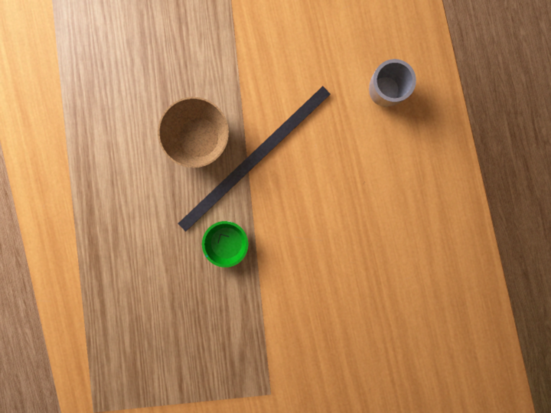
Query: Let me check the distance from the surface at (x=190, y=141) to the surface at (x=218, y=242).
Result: 131 mm
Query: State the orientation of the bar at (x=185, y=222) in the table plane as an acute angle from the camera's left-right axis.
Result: 44 deg
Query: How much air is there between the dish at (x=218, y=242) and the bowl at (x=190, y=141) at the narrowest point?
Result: 69 mm
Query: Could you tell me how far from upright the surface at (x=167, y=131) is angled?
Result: 24 deg
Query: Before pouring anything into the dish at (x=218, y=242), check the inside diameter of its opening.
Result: 49 mm
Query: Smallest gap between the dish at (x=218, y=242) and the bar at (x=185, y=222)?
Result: 21 mm
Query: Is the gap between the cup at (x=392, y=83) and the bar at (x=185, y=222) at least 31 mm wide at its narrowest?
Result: yes
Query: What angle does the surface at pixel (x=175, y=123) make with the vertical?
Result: 28 deg
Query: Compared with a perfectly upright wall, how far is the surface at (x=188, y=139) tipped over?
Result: 90 deg
